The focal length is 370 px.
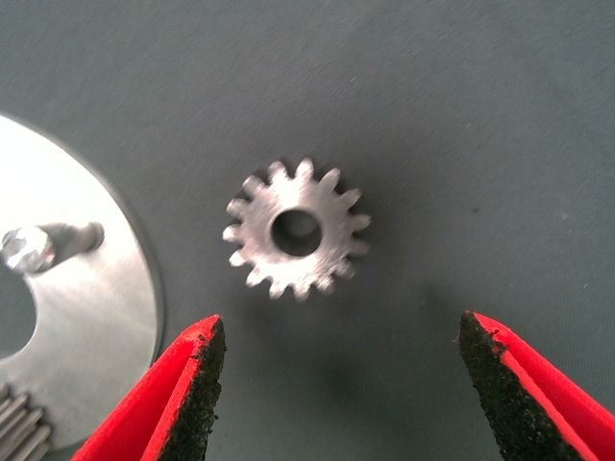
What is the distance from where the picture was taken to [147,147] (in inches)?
4.94

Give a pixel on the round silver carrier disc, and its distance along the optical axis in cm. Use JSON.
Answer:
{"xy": [91, 316], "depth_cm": 13.5}

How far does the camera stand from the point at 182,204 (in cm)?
13.0

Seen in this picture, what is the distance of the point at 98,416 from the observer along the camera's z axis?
0.478 feet

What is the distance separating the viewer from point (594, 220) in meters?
0.132

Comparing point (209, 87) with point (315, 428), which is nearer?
point (209, 87)

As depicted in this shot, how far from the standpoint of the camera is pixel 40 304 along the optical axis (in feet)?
0.439

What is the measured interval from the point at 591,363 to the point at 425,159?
0.108 m

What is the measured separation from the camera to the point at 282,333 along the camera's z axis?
14.3cm

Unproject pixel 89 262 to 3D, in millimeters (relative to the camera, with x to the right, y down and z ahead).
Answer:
(-78, 9, 129)

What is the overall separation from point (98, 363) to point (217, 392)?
0.079 meters

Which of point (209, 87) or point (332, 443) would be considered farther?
point (332, 443)

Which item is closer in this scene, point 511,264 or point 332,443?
point 511,264

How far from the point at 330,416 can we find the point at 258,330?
0.048m

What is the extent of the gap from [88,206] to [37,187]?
1.8 cm

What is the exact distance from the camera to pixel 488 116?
0.404 ft

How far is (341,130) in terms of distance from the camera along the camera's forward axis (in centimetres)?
12.4

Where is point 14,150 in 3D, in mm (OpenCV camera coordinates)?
(-97, -28, 120)
